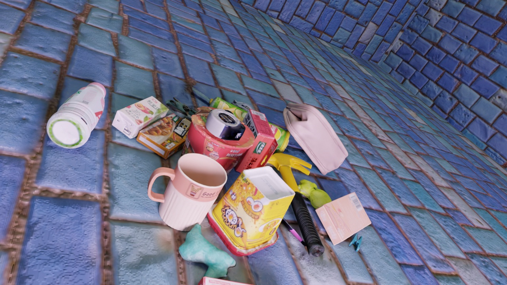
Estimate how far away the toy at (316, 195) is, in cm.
86.0
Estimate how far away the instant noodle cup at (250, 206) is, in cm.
63.3
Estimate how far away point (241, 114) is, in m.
0.907
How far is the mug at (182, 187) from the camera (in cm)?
59.7
